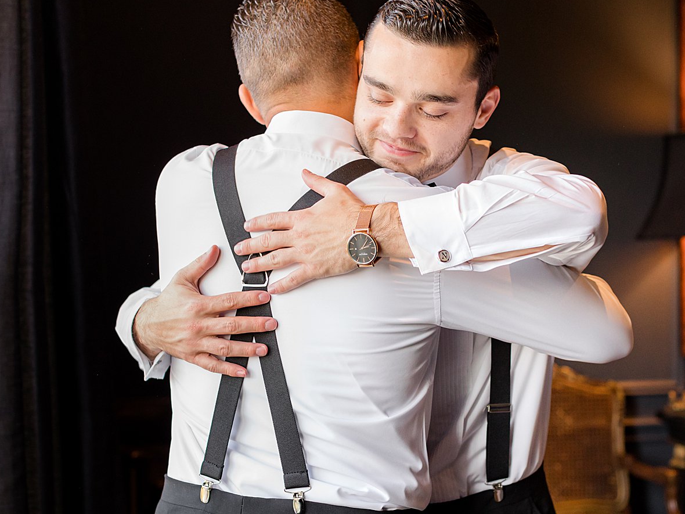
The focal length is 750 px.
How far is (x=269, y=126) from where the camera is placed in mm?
966

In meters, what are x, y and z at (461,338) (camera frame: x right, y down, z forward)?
(0.16, 0.11, 1.01)

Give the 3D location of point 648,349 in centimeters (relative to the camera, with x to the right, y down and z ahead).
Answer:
(87, 26, 212)

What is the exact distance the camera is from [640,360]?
224cm

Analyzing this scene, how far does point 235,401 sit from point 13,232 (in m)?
0.68

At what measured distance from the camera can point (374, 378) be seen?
88cm

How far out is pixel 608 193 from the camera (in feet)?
4.25

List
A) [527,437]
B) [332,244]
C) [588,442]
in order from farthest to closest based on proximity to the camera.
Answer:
[588,442], [527,437], [332,244]

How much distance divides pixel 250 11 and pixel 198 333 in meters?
0.44

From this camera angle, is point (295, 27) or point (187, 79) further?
point (187, 79)

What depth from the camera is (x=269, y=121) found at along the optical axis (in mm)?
985

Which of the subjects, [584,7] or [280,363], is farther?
[584,7]

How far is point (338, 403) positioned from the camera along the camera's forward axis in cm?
89

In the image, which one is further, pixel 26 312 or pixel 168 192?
pixel 26 312

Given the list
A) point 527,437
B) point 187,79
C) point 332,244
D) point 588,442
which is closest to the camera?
point 332,244

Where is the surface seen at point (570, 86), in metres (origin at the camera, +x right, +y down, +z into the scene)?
(0.41, -0.31, 1.35)

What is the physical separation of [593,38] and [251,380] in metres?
0.94

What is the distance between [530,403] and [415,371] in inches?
8.8

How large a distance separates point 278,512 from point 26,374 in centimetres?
70

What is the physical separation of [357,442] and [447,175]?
374mm

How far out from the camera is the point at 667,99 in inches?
68.9

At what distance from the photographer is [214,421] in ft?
3.08

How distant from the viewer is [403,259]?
0.86 meters
